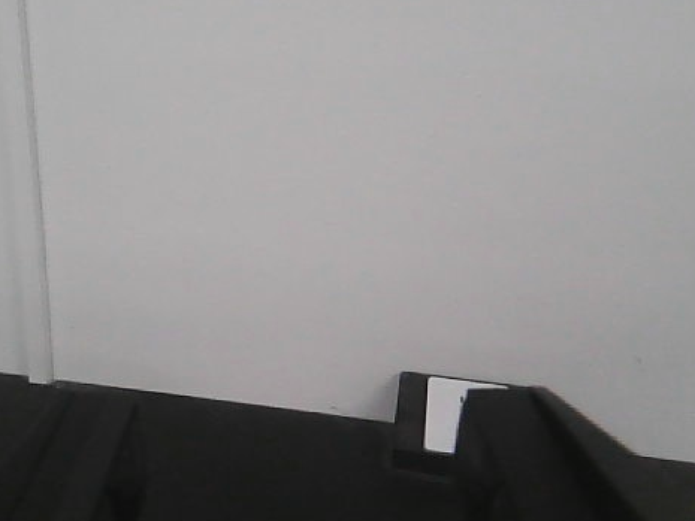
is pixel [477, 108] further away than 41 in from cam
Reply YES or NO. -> NO
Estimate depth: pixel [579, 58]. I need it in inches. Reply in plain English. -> The camera is 28.1 in from pixel [579, 58].
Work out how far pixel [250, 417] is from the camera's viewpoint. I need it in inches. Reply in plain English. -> I'd say 33.5 in.
